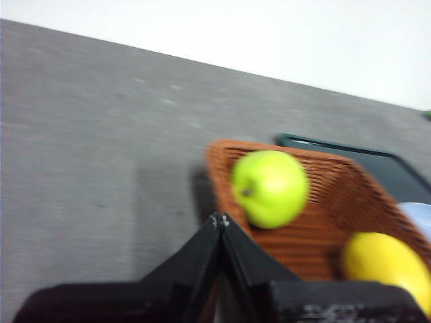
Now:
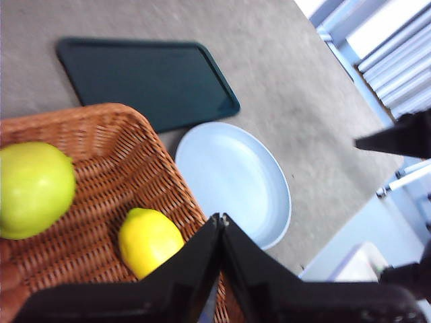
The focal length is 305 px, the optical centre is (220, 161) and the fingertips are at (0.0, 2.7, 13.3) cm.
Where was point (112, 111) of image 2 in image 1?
[332, 157]
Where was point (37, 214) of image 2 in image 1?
[282, 195]
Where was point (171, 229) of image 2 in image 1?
[411, 254]
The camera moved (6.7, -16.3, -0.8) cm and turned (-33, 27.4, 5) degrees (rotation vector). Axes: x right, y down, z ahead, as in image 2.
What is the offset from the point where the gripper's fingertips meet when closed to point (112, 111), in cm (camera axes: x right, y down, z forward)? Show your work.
In image 1: (332, 157)
Lens distortion: small
With the camera's turn undone = (332, 157) rotated by (33, -27.4, -5) degrees = (174, -45)
Parallax in y = -45 - 111 = -156 px
Pixels from centre = -45 - 161 = -206 px
Depth = (focal length * move down - pixels from centre * move ahead) / parallax = (305 * (-16.3) - (-206) * (-0.8)) / (-156) = (-4971.5 - 164.8) / (-156) = -5136.3 / (-156) = 32.9 cm
Right of the camera = (x - centre x) * depth / focal length = (112 - 220) * 32.9 / 305 = -11.6 cm
Down from the camera = (y - centre y) * depth / focal length = (111 - 161) * 32.9 / 305 = -5.4 cm
Offset = (right, down, depth) - fingertips = (-11.6, -5.4, 32.9) - (0.0, 2.7, 13.3) = (-11.6, -8.1, 19.6) cm
Between the fingers? no
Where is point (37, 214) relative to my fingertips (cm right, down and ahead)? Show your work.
In image 1: (282, 195)
Lens distortion: small
With the camera's turn undone = (282, 195) rotated by (33, -27.4, -5) degrees = (121, 4)
Parallax in y = 4 - 214 = -210 px
Pixels from centre = 4 - 161 = -157 px
Depth = (focal length * move down - pixels from centre * move ahead) / parallax = (305 * (-16.3) - (-157) * (-0.8)) / (-210) = (-4971.5 - 125.6) / (-210) = -5097.1 / (-210) = 24.3 cm
Right of the camera = (x - centre x) * depth / focal length = (37 - 220) * 24.3 / 305 = -14.6 cm
Down from the camera = (y - centre y) * depth / focal length = (214 - 161) * 24.3 / 305 = 4.2 cm
Offset = (right, down, depth) - fingertips = (-14.6, 4.2, 24.3) - (0.0, 2.7, 13.3) = (-14.6, 1.5, 11.0) cm
Between the fingers? no
